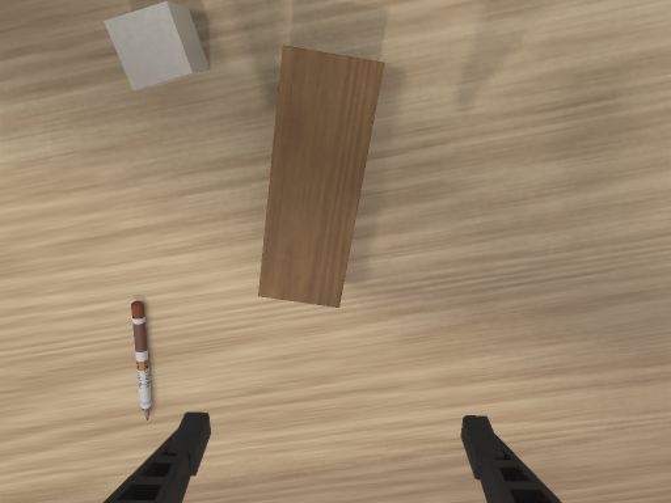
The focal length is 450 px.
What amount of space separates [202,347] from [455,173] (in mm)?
200

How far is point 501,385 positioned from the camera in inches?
12.42

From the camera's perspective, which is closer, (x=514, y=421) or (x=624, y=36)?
(x=624, y=36)

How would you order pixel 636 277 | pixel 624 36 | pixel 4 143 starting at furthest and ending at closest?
1. pixel 636 277
2. pixel 4 143
3. pixel 624 36

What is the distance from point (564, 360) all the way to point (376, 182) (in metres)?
0.181

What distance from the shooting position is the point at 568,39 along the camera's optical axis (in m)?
0.228

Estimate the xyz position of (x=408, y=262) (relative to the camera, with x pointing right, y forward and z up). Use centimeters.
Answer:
(4.5, 27.9, -0.7)

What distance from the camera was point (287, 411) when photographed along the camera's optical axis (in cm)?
32.8

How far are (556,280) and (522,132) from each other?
0.321ft

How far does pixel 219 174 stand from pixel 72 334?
0.157 m

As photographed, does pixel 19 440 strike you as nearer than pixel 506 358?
No

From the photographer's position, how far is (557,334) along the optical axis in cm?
29.8

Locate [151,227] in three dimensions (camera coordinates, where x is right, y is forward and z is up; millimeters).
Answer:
(-111, 272, 15)

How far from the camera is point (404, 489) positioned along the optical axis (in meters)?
0.358

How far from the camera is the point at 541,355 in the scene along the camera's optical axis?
305mm

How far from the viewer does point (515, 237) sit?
0.889ft

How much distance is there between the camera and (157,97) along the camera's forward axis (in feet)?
0.794
